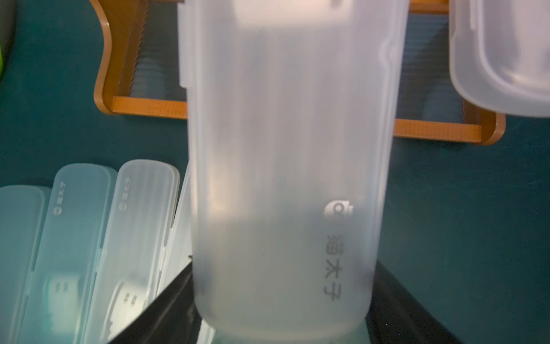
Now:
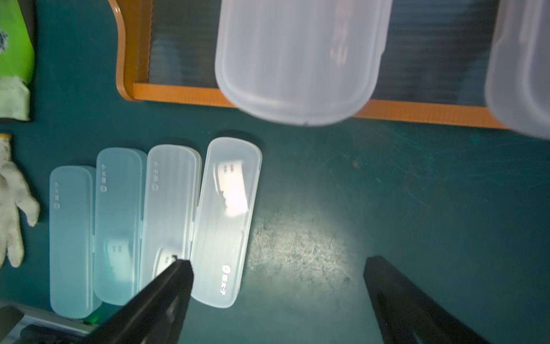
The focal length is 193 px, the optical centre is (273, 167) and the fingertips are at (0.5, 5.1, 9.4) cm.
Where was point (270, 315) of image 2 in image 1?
out of view
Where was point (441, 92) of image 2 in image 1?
[408, 110]
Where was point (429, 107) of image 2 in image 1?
[401, 121]
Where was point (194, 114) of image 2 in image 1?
[175, 130]
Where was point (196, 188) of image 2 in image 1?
[171, 207]
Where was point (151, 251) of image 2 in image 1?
[107, 287]
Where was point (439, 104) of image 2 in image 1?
[408, 119]
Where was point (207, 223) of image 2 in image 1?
[181, 247]
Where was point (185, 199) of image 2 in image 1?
[157, 219]
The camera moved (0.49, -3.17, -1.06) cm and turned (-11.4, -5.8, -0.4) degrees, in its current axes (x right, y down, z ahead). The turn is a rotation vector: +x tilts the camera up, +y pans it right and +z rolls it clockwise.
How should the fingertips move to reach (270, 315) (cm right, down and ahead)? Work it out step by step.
In image 1: out of view, so can't triangulate
Estimated depth ≈ 27.1 cm
Right of the camera ≈ -0.4 cm
Down from the camera ≈ 19.4 cm
Offset = (right, down, depth) - fingertips = (-0.4, 19.4, 27.1) - (0.5, 5.1, 9.4) = (-0.9, 14.3, 17.7) cm
Is that point where the fingertips would close? no
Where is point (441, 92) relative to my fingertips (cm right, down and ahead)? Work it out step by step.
In image 1: (408, 110)
Lens distortion: small
Corrected for the turn = (408, 110) rotated by (11.4, 5.8, 0.4) degrees = (454, 59)
Parallax in y = 59 - 92 = -33 px
Pixels from centre = 59 - 167 = -108 px
Depth = (focal length × move down - pixels from centre × move ahead) / parallax = (193 × (-3.17) - (-108) × (-1.06)) / (-33) = (-611.81 - 114.48) / (-33) = -726.29 / (-33) = 22.0 cm
Right of the camera ≈ 19.2 cm
Down from the camera ≈ -8.0 cm
Offset = (right, down, depth) - fingertips = (19.2, -8.0, 22.0) - (0.5, 5.1, 9.4) = (18.7, -13.1, 12.6) cm
Is that point where the fingertips would close? no
